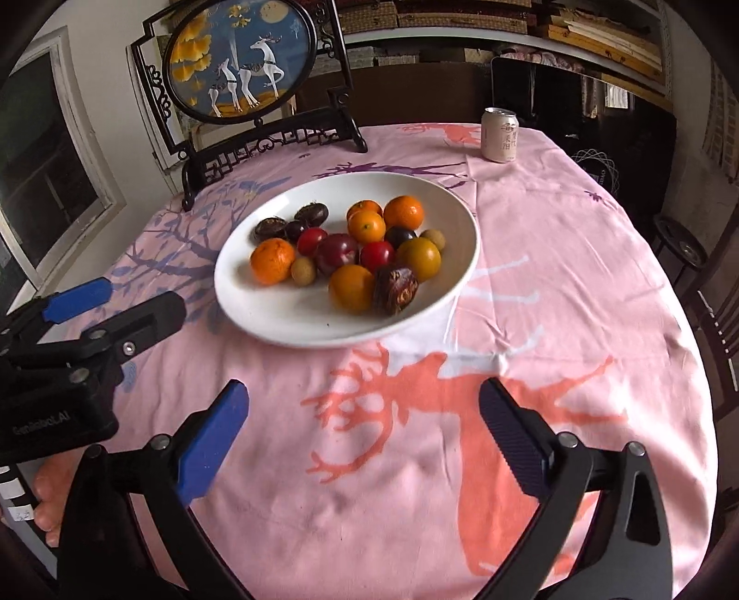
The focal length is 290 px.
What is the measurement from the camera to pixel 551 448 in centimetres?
6.1

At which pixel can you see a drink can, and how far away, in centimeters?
[500, 135], 36.3 centimeters

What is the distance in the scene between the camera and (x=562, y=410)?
0.147 m

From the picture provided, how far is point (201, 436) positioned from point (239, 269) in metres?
0.230

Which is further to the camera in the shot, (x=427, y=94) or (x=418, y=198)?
(x=427, y=94)

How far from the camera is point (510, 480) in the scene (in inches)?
5.17

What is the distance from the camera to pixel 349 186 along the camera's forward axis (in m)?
0.341

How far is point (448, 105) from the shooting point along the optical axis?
2.978 feet

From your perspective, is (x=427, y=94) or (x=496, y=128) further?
(x=427, y=94)

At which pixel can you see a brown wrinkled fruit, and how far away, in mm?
(395, 285), 199 mm

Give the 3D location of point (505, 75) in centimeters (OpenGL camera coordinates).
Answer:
(137.9, 222.9, -187.8)

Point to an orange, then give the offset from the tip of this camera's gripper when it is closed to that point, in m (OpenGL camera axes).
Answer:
(352, 287), offset (-0.011, 0.047, -0.079)

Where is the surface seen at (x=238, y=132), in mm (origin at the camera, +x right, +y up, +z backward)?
(-629, 834, -1120)

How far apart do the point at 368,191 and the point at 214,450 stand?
1.063ft

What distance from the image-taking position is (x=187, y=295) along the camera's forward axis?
288 millimetres

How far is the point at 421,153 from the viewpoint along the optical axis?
0.449 metres

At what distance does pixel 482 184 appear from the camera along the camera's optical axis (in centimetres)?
33.2

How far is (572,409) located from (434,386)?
0.335ft

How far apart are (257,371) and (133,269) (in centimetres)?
37.5

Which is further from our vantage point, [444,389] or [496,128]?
[496,128]
